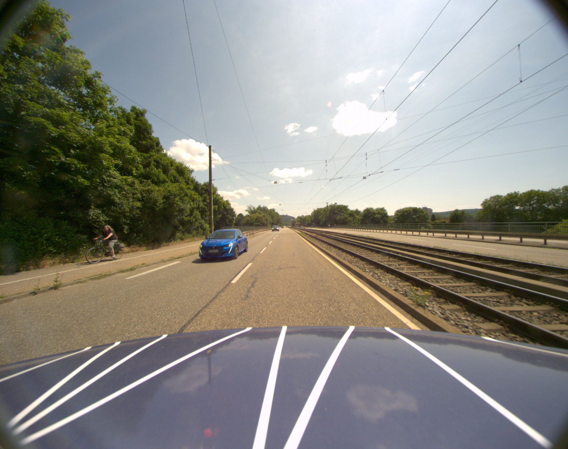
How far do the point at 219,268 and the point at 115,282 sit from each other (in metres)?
3.30

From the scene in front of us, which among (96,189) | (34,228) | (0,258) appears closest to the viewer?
(0,258)

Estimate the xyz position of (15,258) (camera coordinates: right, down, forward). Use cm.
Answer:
(-992, 118, 735)

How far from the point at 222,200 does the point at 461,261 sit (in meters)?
36.6

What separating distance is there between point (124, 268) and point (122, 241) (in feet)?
19.4

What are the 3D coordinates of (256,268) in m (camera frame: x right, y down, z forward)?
(-1.11, 1.63, 7.89)

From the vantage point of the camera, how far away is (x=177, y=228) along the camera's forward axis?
18511 millimetres

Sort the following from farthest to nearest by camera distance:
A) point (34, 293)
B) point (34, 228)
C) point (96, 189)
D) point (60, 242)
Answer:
point (96, 189) → point (60, 242) → point (34, 228) → point (34, 293)

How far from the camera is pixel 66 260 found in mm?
8939

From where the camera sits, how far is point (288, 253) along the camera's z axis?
11.5 m

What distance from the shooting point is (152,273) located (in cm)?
759

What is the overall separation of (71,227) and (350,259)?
1317cm

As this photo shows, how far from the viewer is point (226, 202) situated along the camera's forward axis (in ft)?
106

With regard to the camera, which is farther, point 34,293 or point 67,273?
point 67,273

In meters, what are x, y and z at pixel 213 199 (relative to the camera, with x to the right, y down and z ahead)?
(-10.85, -4.13, 30.24)

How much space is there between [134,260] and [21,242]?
3674 mm

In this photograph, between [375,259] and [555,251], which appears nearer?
[375,259]

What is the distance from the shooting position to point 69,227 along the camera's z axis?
30.6 feet

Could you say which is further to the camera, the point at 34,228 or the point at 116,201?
the point at 116,201

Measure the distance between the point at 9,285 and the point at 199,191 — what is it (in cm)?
2066

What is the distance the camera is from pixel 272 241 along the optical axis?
65.6 ft

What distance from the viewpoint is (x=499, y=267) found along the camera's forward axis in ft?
23.2

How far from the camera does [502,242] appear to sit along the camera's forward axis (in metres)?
15.2
